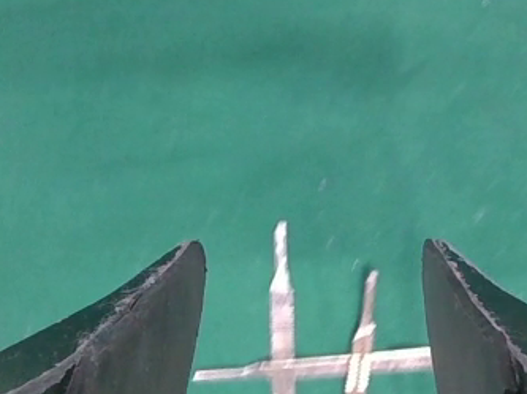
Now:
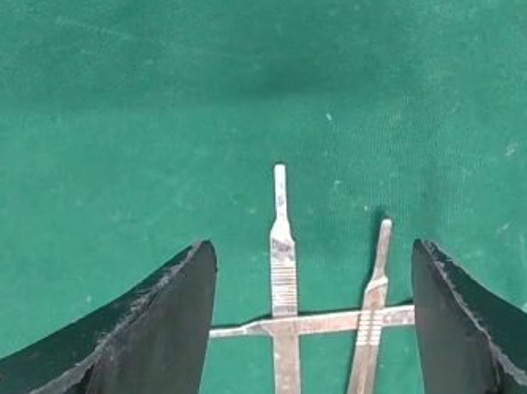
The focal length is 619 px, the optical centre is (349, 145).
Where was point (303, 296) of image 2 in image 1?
[299, 341]
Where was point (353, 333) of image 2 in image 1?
[343, 378]
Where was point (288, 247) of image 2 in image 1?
[287, 296]
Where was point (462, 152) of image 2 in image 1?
[438, 216]
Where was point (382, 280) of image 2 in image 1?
[369, 328]
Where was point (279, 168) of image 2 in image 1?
[281, 225]
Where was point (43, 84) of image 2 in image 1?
[84, 154]
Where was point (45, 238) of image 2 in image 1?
[75, 285]
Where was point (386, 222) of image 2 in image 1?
[373, 275]
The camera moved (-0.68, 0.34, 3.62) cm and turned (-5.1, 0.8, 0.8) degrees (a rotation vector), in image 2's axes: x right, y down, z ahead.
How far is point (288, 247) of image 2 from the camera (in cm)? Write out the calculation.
In image 1: (287, 296)
Lens distortion: small
Without the rotation = (287, 296) rotated by (5.1, -0.8, -0.8) degrees = (281, 240)
Parallax in x = 281 - 288 = -7 px, too small to triangulate
Depth ≈ 23.0 cm
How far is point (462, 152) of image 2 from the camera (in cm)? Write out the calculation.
In image 1: (438, 216)
Lens distortion: small
Without the rotation = (438, 216) rotated by (5.1, -0.8, -0.8) degrees = (429, 159)
Parallax in x = 429 - 462 = -33 px
Pixels from centre = 429 - 349 = 80 px
Depth = (focal length * move right - pixels from centre * move ahead) / parallax = (619 * (-0.68) - 80 * 3.62) / (-33) = (-420.92 - 289.6) / (-33) = -710.52 / (-33) = 21.5 cm
